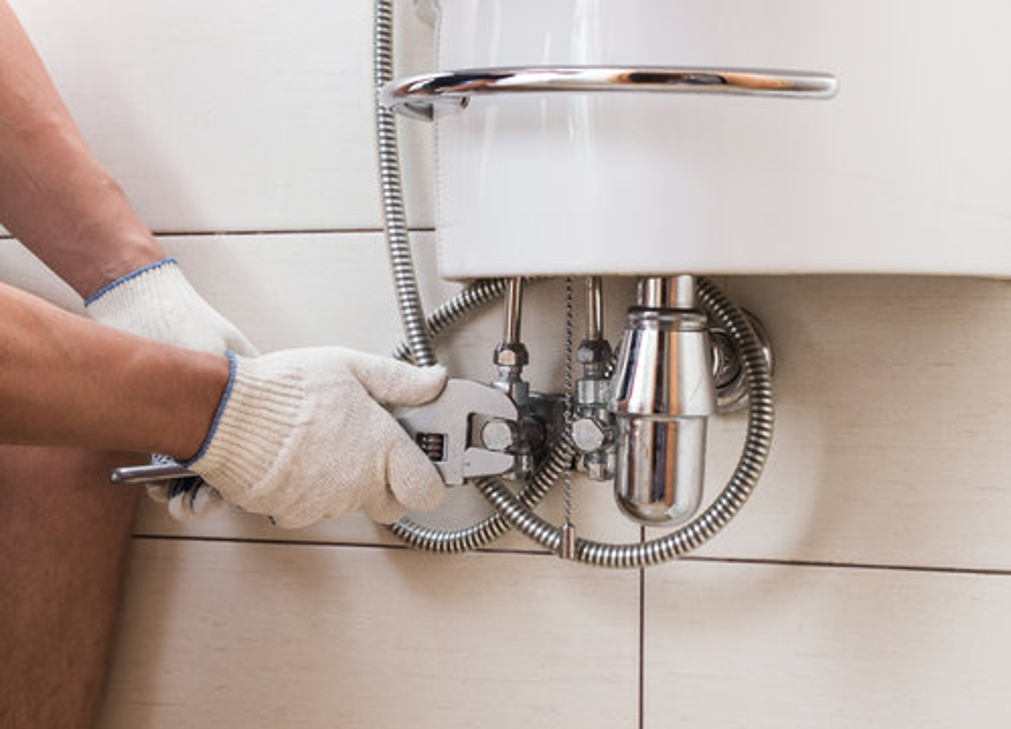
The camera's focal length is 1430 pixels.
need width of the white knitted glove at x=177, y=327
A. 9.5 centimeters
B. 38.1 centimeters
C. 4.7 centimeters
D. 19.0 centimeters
A
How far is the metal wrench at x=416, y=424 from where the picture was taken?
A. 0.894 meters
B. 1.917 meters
A
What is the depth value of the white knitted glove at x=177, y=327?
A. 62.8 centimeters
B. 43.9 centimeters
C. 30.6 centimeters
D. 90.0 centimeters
D
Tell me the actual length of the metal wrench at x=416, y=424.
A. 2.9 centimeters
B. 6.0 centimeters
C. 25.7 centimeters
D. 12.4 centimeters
C
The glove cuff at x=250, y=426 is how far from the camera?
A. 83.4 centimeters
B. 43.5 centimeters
A
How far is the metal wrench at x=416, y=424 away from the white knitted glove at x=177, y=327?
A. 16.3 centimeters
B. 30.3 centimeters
A
